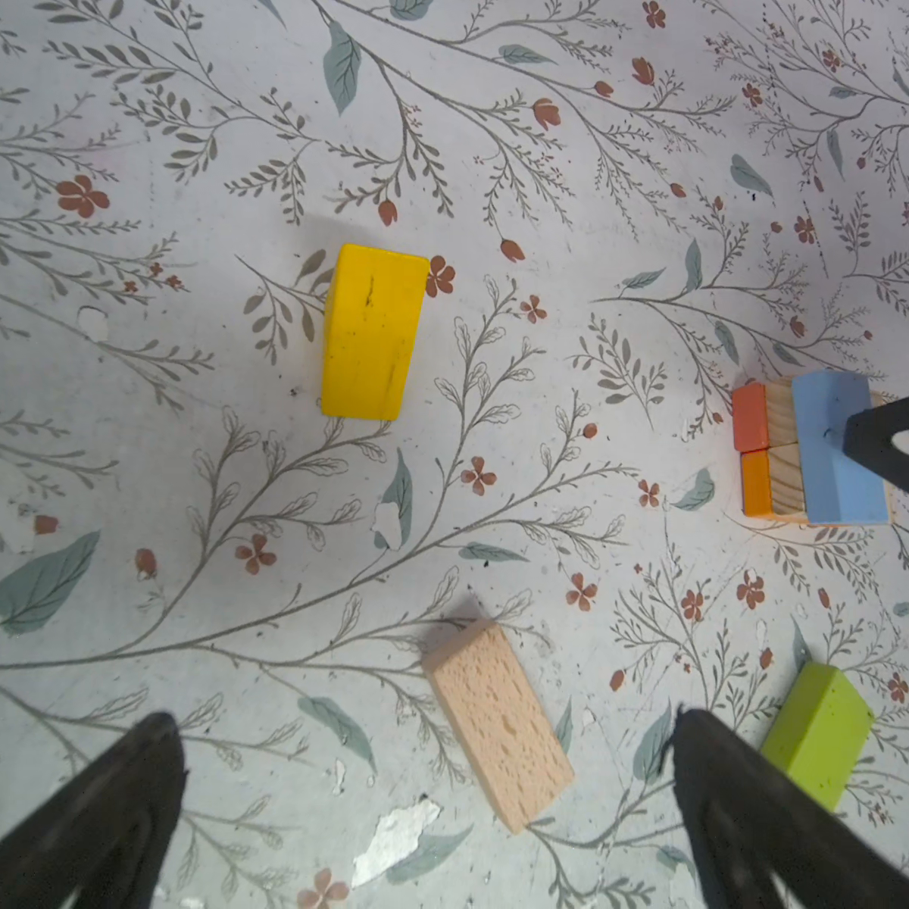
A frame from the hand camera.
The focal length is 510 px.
(1) Tell me which is farther from the gripper's fingertips, the orange block near 752,424 or the tan block near 474,673.
Solution: the orange block
(2) Tell me the name of whichever is farther from the gripper's fingertips, the light blue block near 843,487 or the yellow block near 373,301.
Solution: the light blue block
